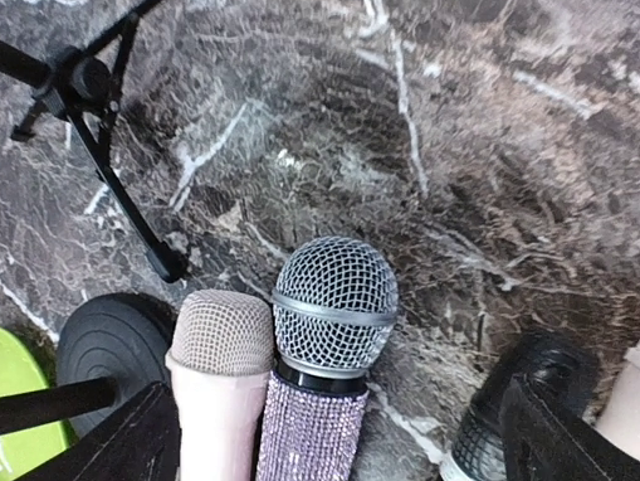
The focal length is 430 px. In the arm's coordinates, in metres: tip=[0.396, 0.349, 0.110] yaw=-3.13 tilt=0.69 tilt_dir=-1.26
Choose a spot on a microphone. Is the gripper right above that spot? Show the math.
Microphone: pixel (335, 297)
Where the gripper would land: (391, 350)
Error right in the image ~ -0.015 m
Error up in the image ~ 0.025 m
Image right, in the arm's axes = (cos(yaw), sin(yaw)) = (cos(-3.13), sin(-3.13)) = (-1.000, -0.012)
Image up, in the arm's axes = (-sin(yaw), cos(yaw)) = (0.012, -1.000)
Move = error right * image right + error up * image up = -0.015 * (-1.000, -0.012) + 0.025 * (0.012, -1.000) = (0.015, -0.025) m
New position = tip + move = (0.396, 0.349) + (0.015, -0.025) = (0.411, 0.324) m
Distance to move = sqrt(0.015**2 + (-0.025)**2) = 0.029 m
Lined up (within 0.02 m)? 0.029 >= 0.02, so no
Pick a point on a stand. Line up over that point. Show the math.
Stand: pixel (76, 83)
Where the gripper would land: (391, 350)
Error right in the image ~ -0.151 m
Error up in the image ~ 0.125 m
Image right, in the arm's axes = (cos(yaw), sin(yaw)) = (cos(-3.13), sin(-3.13)) = (-1.000, -0.012)
Image up, in the arm's axes = (-sin(yaw), cos(yaw)) = (0.012, -1.000)
Move = error right * image right + error up * image up = -0.151 * (-1.000, -0.012) + 0.125 * (0.012, -1.000) = (0.152, -0.123) m
New position = tip + move = (0.396, 0.349) + (0.152, -0.123) = (0.548, 0.226) m
Distance to move = sqrt(0.152**2 + (-0.123)**2) = 0.196 m
Lined up before the move (within 0.02 m)? 0.196 >= 0.02, so no
